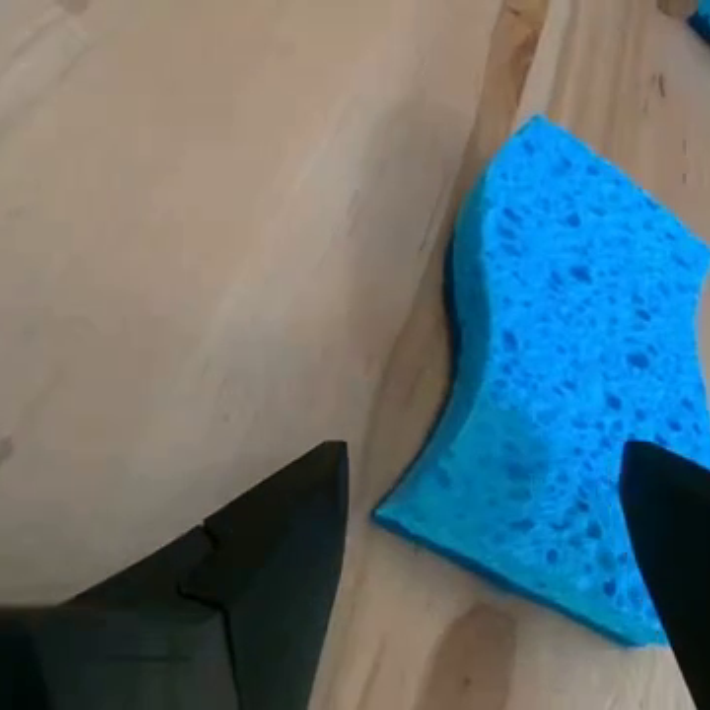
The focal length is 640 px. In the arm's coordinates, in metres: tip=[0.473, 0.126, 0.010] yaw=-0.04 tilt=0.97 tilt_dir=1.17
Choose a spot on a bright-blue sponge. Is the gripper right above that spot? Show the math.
Bright-blue sponge: pixel (582, 395)
Where the gripper would land: (494, 464)
Offset right in the picture ≈ 0.021 m
Offset up in the picture ≈ 0.018 m
Picture right, in the arm's axes = (cos(yaw), sin(yaw)) = (cos(-0.04), sin(-0.04)) = (0.999, -0.040)
Picture up, in the arm's axes = (-sin(yaw), cos(yaw)) = (0.040, 0.999)
Move = offset right × picture right + offset up × picture up = 0.021 × (0.999, -0.040) + 0.018 × (0.040, 0.999) = (0.022, 0.017) m
Target = tip + move = (0.473, 0.126) + (0.022, 0.017) = (0.495, 0.143) m
Distance to move = √(0.022² + 0.017²) = 0.028 m
Lined up (within 0.02 m)? 0.028 ≥ 0.02, so no
